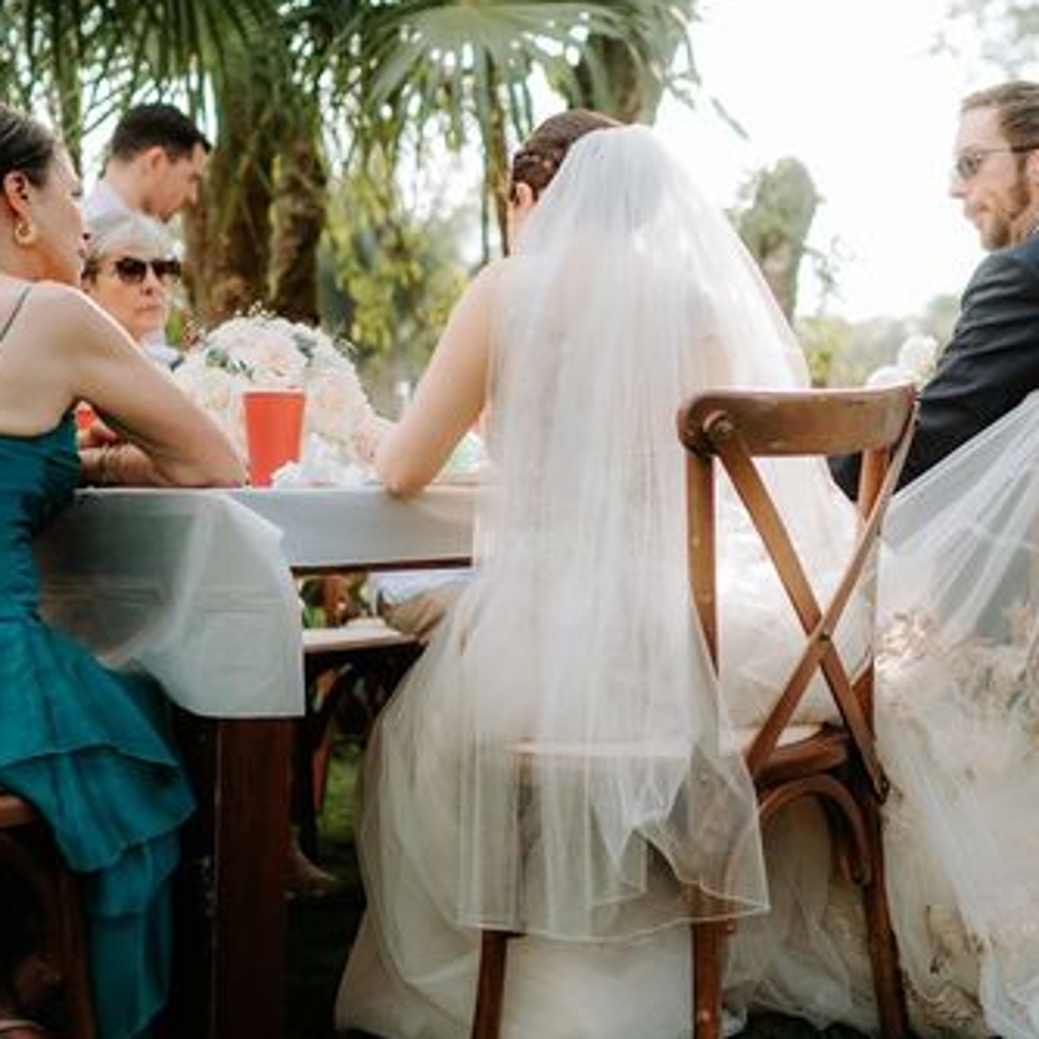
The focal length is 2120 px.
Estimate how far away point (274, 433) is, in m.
3.717
